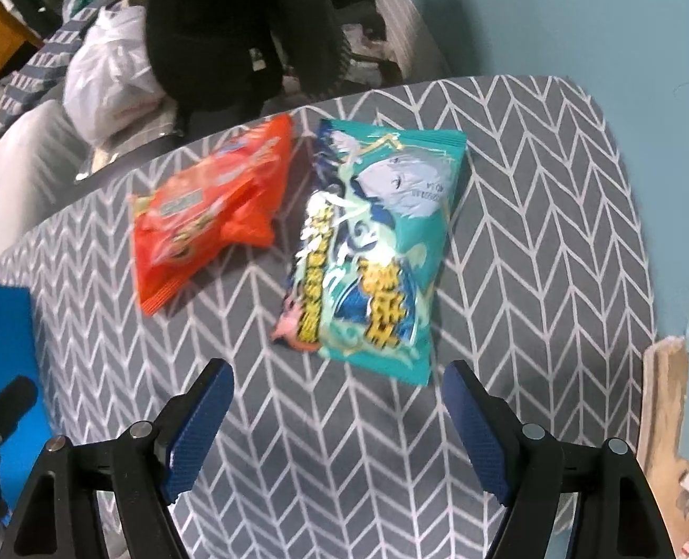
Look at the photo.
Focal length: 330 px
<question>Compute the depth of the bench at pixel (536,203) in camera coordinates. Use mm.</question>
<answer>Approximately 191 millimetres.</answer>
<question>what depth is the orange packet at pixel (209,214) at
Use mm.</question>
<answer>The camera is 172 millimetres from the orange packet at pixel (209,214).</answer>
<question>Depth estimate for the spot at pixel (360,352), please. Use mm.</question>
<answer>187 millimetres from the camera.</answer>
<question>Looking at this photo, what's the depth of the teal packet at pixel (379,245) (mm)?</question>
<answer>Around 179 millimetres.</answer>
<question>Identify whichever of the spot at pixel (308,509) and the spot at pixel (306,69) lies farther from the camera.</question>
<answer>The farther one is the spot at pixel (306,69).</answer>
<question>depth from camera for the spot at pixel (257,247)
Use mm.</question>
<answer>214 millimetres or so.</answer>
